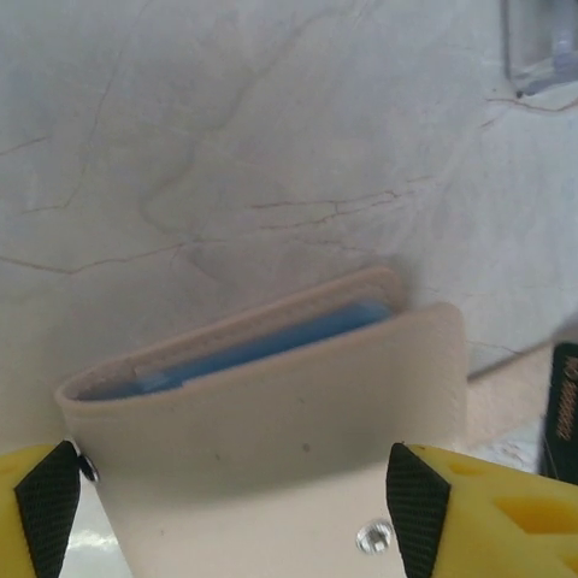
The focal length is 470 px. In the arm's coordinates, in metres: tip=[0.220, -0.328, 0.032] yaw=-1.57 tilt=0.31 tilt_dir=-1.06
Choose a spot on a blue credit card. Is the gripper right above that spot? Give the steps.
Blue credit card: at (260, 347)
Spot straight below the gripper: (227, 456)
Offset right in the picture ≈ 0.009 m
Offset up in the picture ≈ 0.020 m
Picture right, in the arm's axes = (cos(yaw), sin(yaw)) = (cos(-1.57), sin(-1.57)) = (0.001, -1.000)
Picture up, in the arm's axes = (-sin(yaw), cos(yaw)) = (1.000, 0.001)
Move = offset right × picture right + offset up × picture up = 0.009 × (0.001, -1.000) + 0.020 × (1.000, 0.001) = (0.020, -0.009) m
Target = tip + move = (0.220, -0.328) + (0.020, -0.009) = (0.240, -0.337) m
Distance to move = √(0.020² + (-0.009)²) = 0.022 m
Lined up (within 0.02 m)? 0.022 ≥ 0.02, so no
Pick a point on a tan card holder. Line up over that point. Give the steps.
Tan card holder: at (272, 422)
Spot straight below the gripper: (227, 456)
Offset right in the picture ≈ 0.009 m
Offset up in the picture ≈ 0.007 m
Picture right, in the arm's axes = (cos(yaw), sin(yaw)) = (cos(-1.57), sin(-1.57)) = (0.001, -1.000)
Picture up, in the arm's axes = (-sin(yaw), cos(yaw)) = (1.000, 0.001)
Move = offset right × picture right + offset up × picture up = 0.009 × (0.001, -1.000) + 0.007 × (1.000, 0.001) = (0.007, -0.009) m
Target = tip + move = (0.220, -0.328) + (0.007, -0.009) = (0.227, -0.337) m
Distance to move = √(0.007² + (-0.009)²) = 0.011 m
Lined up to begin with (within 0.02 m)? 0.011 < 0.02, so yes
